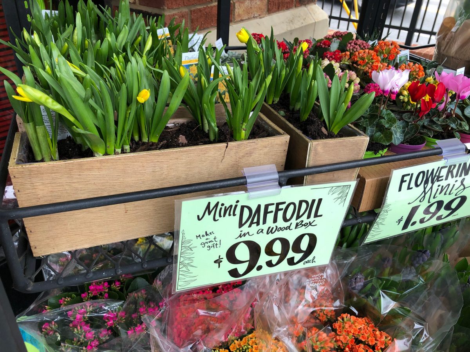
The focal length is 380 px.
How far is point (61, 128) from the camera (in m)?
0.679
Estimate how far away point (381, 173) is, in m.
0.788
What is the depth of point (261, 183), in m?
0.592
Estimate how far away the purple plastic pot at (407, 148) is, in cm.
90.0
